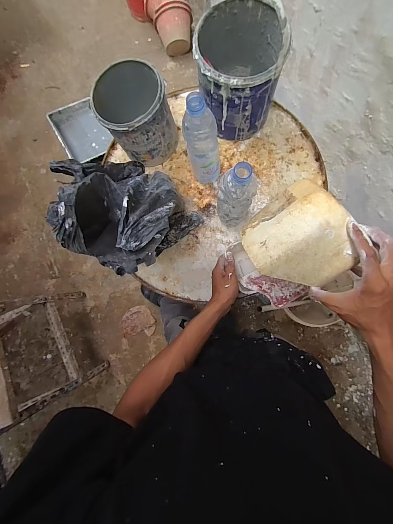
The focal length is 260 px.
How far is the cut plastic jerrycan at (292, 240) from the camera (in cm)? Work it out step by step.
Edge pixels: (261, 274), (343, 206)
Physical size ≈ 16.7 cm
Size in the image = sqrt((343 - 261)^2 + (274 - 206)^2) = 107 px
Depth = focal length * physical size / size in the image = 260 * 16.7 / 107 = 40.6 cm
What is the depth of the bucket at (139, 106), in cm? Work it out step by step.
Edge pixels: (103, 70), (173, 153)
Physical size ≈ 24.8 cm
Size in the image = sqrt((173 - 103)^2 + (153 - 70)^2) = 109 px
Depth = focal length * physical size / size in the image = 260 * 24.8 / 109 = 59.2 cm
